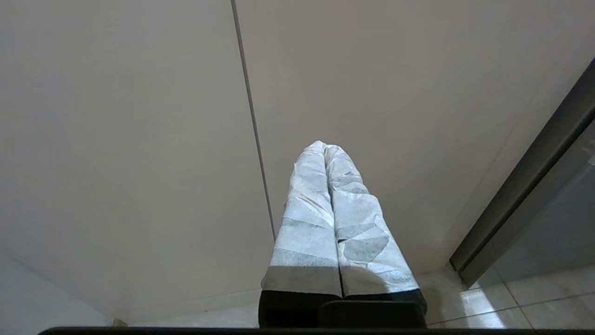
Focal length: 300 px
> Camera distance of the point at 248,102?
about 47.0 cm
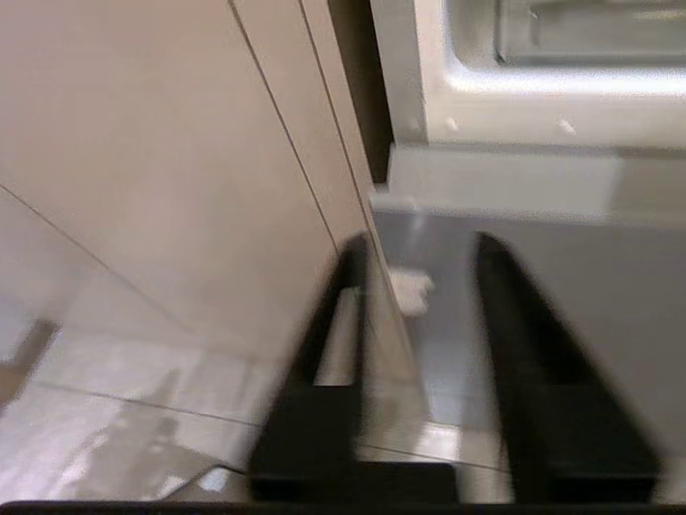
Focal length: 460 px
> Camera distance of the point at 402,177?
about 32.8 cm
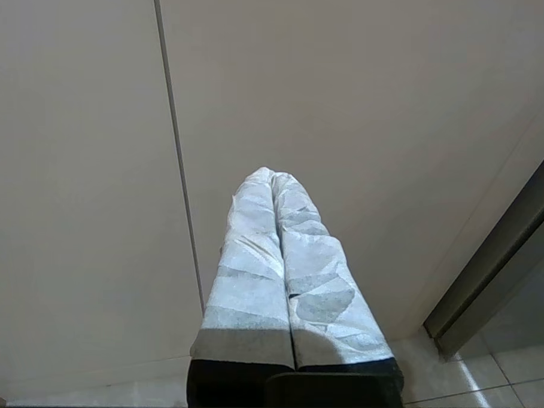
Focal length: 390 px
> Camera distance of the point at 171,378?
about 96.2 cm
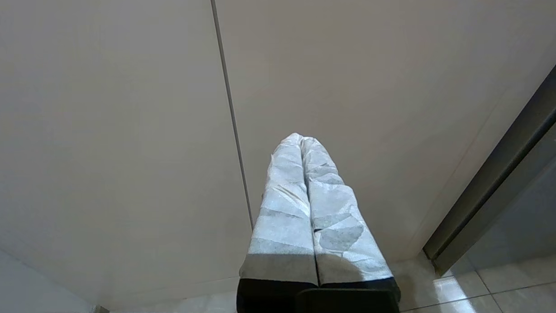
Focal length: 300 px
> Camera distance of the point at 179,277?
about 89.6 cm
